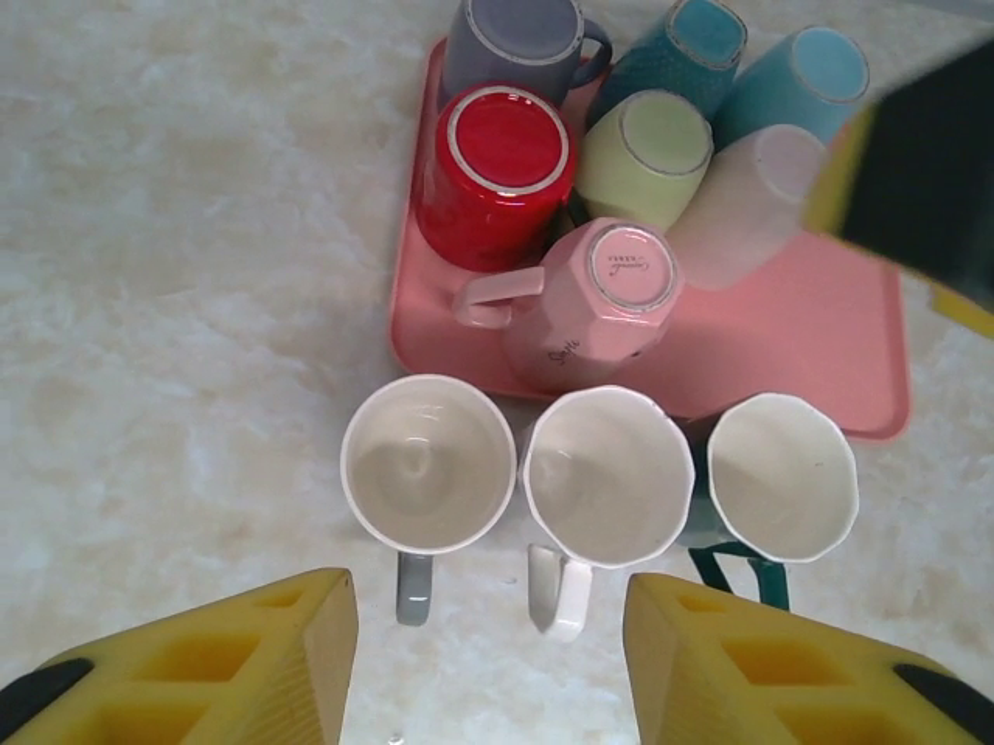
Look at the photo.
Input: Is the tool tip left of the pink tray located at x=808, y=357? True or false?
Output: True.
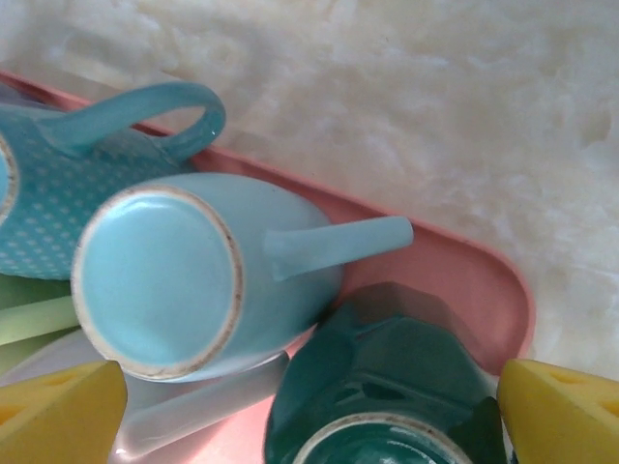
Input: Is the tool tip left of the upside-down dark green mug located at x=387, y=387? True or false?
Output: True.
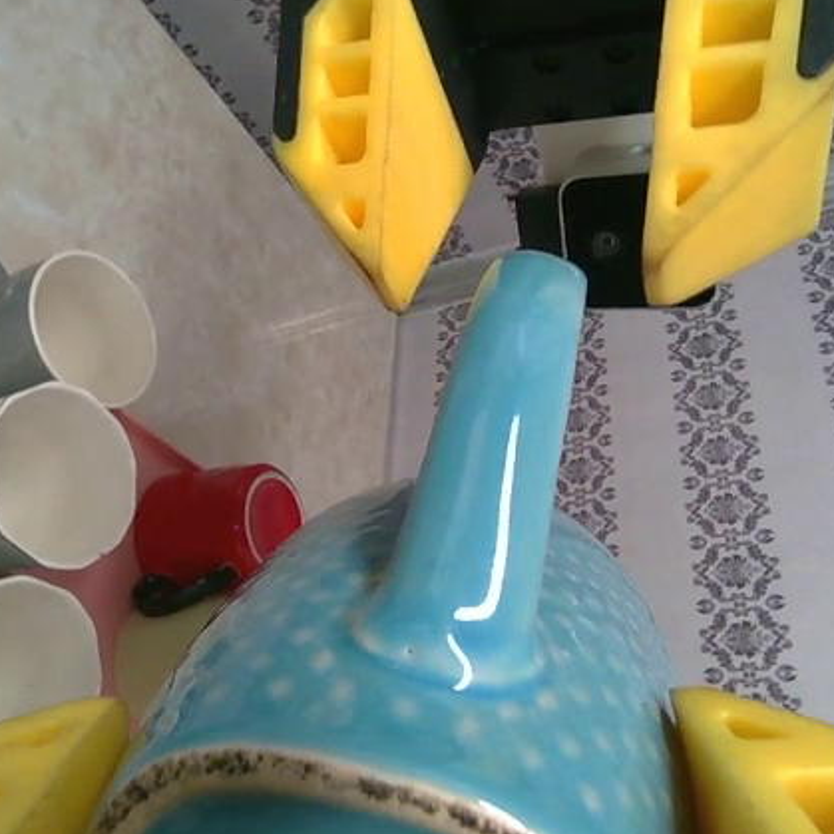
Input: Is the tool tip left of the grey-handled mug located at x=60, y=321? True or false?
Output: False.
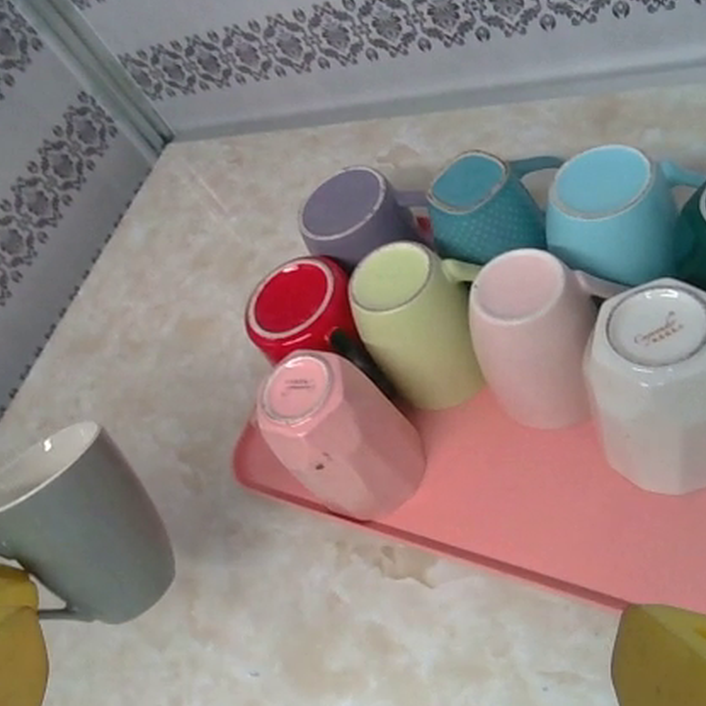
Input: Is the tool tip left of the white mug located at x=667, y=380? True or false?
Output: True.
